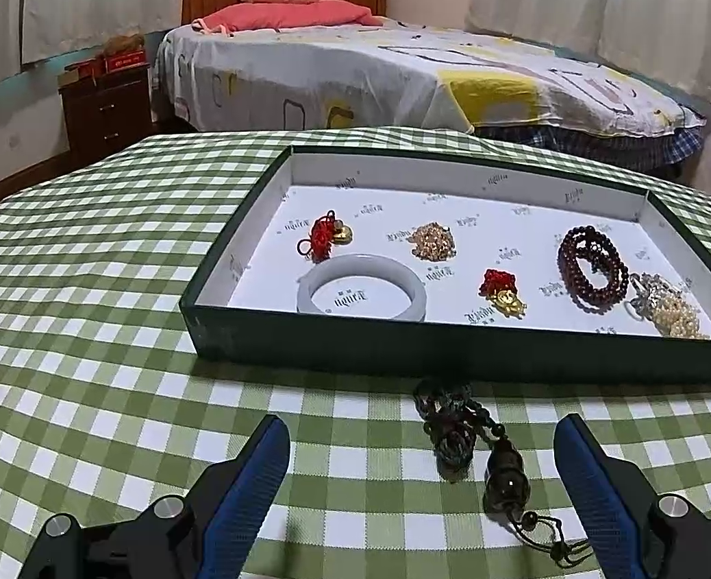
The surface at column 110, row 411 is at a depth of 173 mm.
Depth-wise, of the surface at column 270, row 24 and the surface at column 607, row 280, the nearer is the surface at column 607, row 280.
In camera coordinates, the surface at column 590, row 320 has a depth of 225 mm.
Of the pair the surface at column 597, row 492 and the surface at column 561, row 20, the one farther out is the surface at column 561, row 20.
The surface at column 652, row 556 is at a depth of 52 mm.
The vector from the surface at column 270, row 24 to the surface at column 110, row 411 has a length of 2054 mm.
